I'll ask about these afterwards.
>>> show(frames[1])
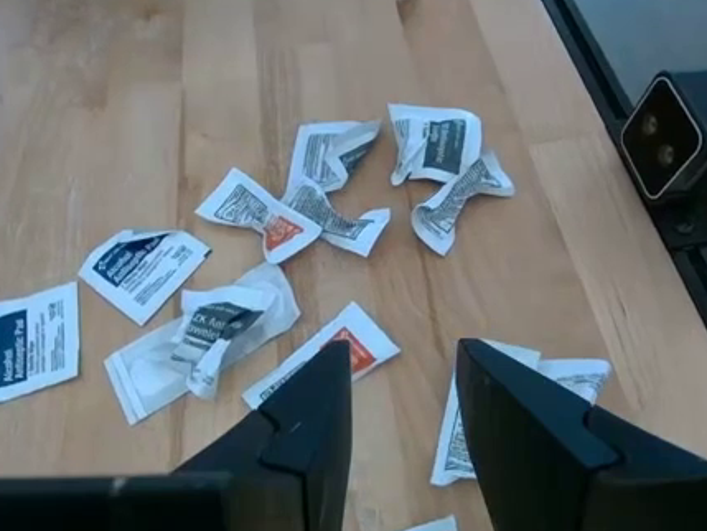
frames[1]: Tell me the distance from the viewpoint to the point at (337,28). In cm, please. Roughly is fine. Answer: 34 cm
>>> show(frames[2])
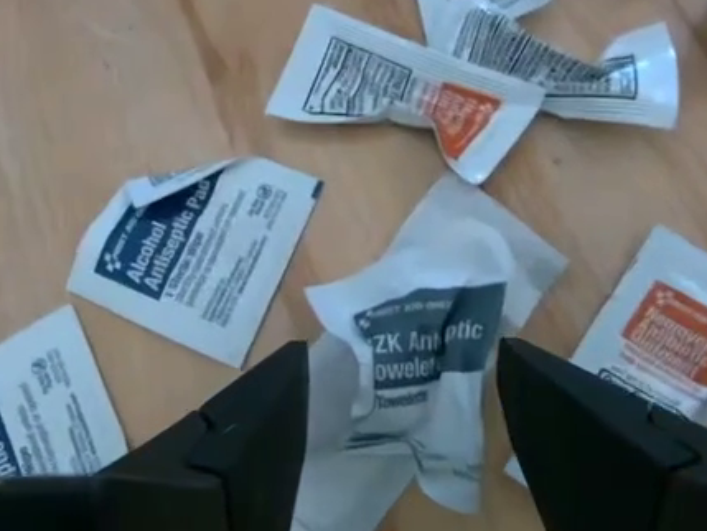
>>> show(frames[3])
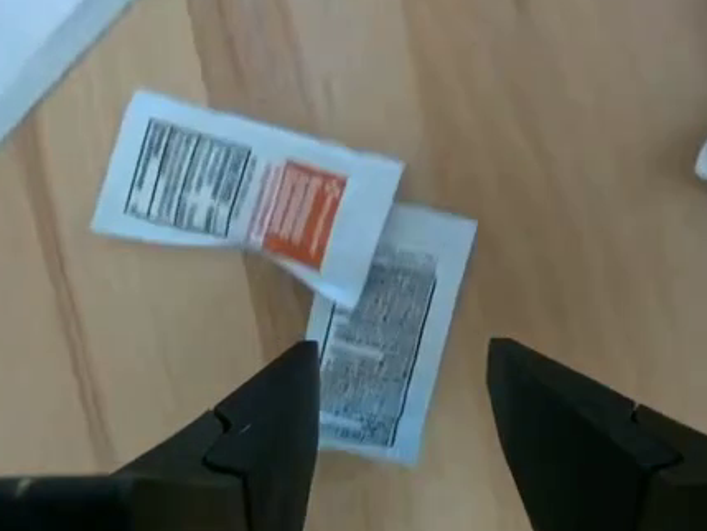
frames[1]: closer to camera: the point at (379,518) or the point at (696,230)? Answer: the point at (379,518)
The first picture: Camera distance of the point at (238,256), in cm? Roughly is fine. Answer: 26 cm
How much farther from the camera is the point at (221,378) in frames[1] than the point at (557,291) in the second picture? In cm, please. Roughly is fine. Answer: 11 cm
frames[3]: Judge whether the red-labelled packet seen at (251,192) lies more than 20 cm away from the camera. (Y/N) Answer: N
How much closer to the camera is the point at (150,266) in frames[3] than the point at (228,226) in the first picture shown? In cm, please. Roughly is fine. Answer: 14 cm
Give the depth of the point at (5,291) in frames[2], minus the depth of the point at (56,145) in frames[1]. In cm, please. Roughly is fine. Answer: -18 cm
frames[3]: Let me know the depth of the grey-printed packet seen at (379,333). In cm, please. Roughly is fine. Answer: 12 cm
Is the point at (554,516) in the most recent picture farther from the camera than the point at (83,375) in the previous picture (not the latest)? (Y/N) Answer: N
